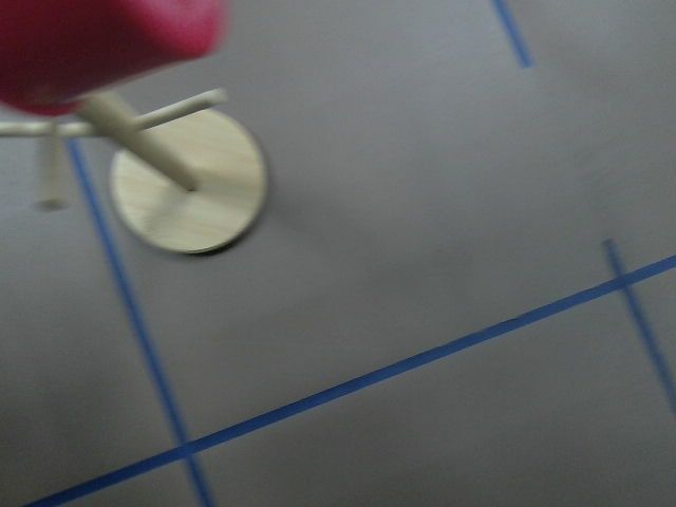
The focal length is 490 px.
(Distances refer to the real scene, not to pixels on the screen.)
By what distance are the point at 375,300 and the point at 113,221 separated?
9.10 inches

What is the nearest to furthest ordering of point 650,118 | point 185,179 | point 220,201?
point 185,179
point 220,201
point 650,118

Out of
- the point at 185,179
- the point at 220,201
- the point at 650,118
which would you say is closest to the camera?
the point at 185,179

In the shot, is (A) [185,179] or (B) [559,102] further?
(B) [559,102]

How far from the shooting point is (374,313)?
41.7 centimetres

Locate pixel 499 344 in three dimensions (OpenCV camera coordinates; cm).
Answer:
(13.7, 7.5, 41.9)

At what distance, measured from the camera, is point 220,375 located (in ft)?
1.336

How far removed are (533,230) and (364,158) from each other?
0.525 ft

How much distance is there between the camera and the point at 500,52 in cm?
44.2

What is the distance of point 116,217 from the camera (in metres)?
0.414

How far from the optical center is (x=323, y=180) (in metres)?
0.426

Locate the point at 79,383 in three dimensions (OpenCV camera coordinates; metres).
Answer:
(-0.212, 0.105, 0.402)

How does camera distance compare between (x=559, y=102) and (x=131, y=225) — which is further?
(x=559, y=102)

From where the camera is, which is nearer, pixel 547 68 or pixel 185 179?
pixel 185 179

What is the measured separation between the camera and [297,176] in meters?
0.425

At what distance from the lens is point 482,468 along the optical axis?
409mm

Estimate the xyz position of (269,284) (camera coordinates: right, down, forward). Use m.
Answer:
(-0.058, 0.024, 0.416)

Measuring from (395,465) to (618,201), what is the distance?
0.983 ft

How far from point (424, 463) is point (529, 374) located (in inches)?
4.58

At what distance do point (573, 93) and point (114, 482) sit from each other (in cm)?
51.4

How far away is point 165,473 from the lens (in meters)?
0.399

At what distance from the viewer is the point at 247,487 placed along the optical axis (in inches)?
15.74

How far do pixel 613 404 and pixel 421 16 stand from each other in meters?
0.378
